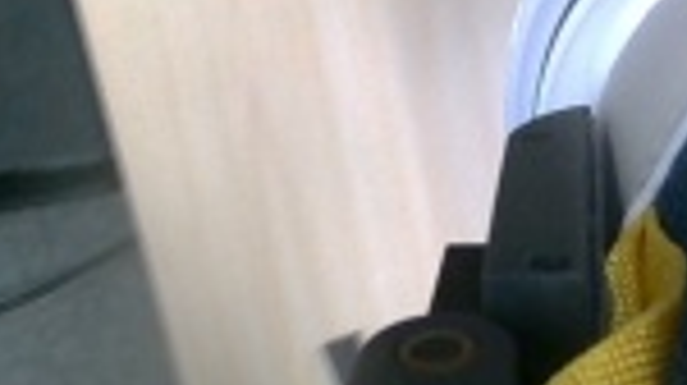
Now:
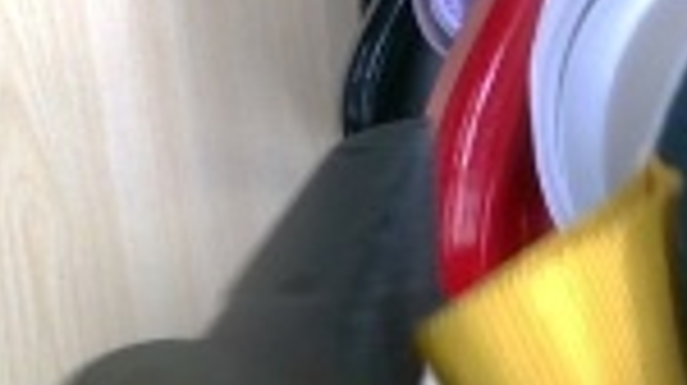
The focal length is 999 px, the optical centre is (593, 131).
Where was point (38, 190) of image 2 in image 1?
out of view
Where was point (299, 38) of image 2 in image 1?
out of view
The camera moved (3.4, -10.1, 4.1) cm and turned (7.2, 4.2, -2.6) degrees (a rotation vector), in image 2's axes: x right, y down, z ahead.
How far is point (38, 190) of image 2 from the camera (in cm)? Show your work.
Match in image 1: out of view, so can't triangulate
Depth ≈ 44.0 cm
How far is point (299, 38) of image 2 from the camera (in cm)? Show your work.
Match in image 1: out of view, so can't triangulate
Depth ≈ 46.4 cm
